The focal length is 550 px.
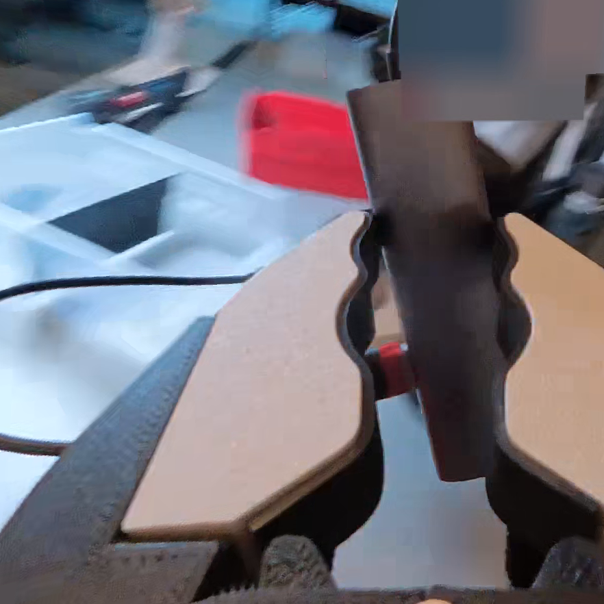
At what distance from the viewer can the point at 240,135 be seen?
3.603 ft

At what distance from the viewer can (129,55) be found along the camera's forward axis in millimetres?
3730

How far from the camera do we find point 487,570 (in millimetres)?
412

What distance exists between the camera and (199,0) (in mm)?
1265

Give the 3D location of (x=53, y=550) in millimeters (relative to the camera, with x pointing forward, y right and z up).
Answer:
(71, -25, -26)

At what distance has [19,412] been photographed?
0.497 metres

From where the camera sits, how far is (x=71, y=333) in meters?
0.576

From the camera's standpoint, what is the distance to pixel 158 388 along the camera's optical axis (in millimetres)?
89

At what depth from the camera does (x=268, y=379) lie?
86 millimetres

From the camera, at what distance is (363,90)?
12.2cm
